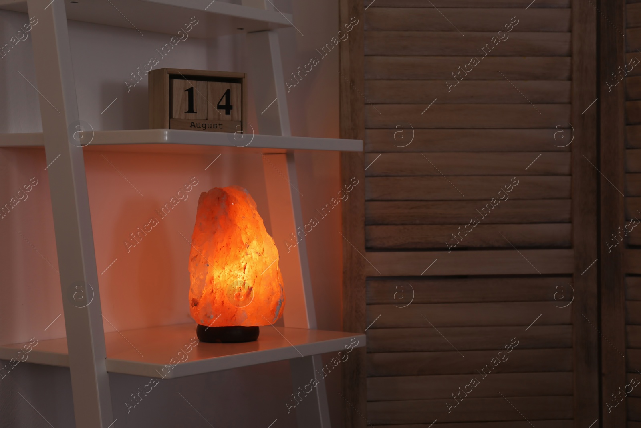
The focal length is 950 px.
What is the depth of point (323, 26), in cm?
179.1
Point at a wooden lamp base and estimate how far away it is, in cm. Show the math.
Position in the image: (227, 333)
Opposite edges: (196, 334), (259, 332)
Apparent size = sqrt((259 - 196)^2 + (334 - 332)^2) = 63 px
Actual size: about 9.6 cm
Distance = focal length * actual size / apparent size = 950 * 9.6 / 63 = 144.8 cm
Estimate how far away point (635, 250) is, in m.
1.714
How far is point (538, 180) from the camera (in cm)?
172.4
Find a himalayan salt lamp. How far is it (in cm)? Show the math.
Position in the image: (232, 268)
Opposite edges: (226, 187), (238, 341)
Apparent size = sqrt((238 - 226)^2 + (341 - 187)^2) = 154 px
Actual size: about 23.4 cm
Distance = focal length * actual size / apparent size = 950 * 23.4 / 154 = 144.4 cm
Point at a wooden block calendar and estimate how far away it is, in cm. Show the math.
Position in the image: (197, 100)
Opposite edges: (150, 96), (246, 104)
Apparent size = sqrt((246 - 150)^2 + (104 - 96)^2) = 96 px
Actual size: about 14.6 cm
Distance = focal length * actual size / apparent size = 950 * 14.6 / 96 = 144.5 cm
